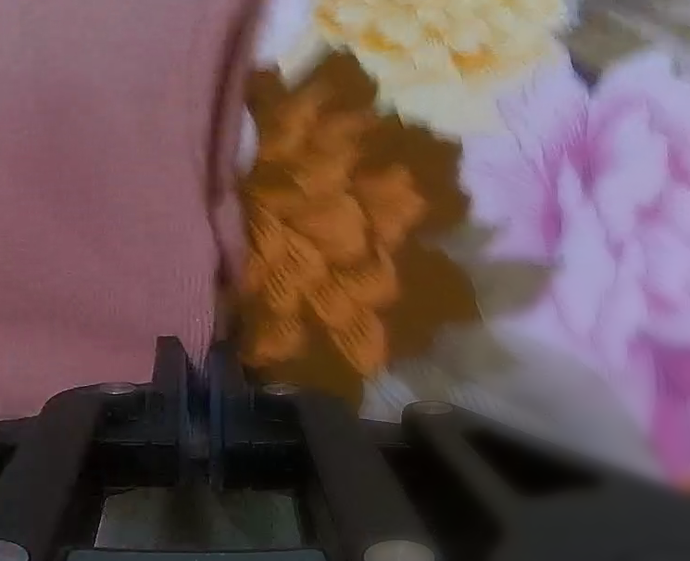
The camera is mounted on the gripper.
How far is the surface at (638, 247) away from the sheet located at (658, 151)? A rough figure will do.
around 3 cm
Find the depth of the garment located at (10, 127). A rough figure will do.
around 18 cm
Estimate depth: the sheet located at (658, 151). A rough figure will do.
around 19 cm
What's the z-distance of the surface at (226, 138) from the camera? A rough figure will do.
around 21 cm
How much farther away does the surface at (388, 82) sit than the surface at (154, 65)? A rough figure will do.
around 4 cm
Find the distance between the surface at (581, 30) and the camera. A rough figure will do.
around 22 cm
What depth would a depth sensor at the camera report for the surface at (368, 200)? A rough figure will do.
around 20 cm
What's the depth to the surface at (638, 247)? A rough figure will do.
around 18 cm
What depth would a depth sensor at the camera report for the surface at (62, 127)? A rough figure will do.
around 17 cm
